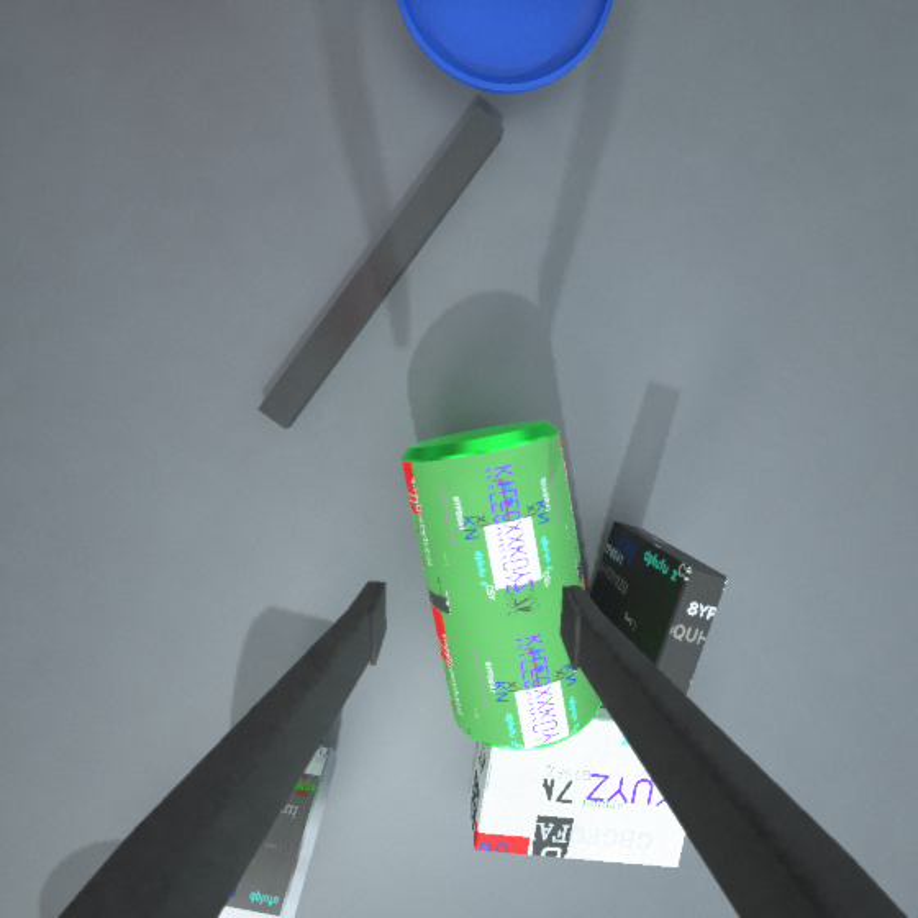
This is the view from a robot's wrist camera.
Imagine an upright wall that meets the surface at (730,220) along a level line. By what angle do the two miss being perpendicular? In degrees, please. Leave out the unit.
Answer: 0
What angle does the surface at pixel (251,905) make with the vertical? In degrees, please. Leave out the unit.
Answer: 63
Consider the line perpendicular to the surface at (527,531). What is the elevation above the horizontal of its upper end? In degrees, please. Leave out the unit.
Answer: 75
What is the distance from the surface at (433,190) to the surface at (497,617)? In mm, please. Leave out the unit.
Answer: 181
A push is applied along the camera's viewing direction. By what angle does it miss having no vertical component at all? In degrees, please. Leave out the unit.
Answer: 83
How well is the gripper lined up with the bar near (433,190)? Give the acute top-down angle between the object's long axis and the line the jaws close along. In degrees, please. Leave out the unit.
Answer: 54
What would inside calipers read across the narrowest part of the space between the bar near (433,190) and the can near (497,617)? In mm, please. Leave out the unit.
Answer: 53
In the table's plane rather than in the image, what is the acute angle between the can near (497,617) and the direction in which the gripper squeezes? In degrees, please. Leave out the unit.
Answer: 78
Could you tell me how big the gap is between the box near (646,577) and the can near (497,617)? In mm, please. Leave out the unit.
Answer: 5
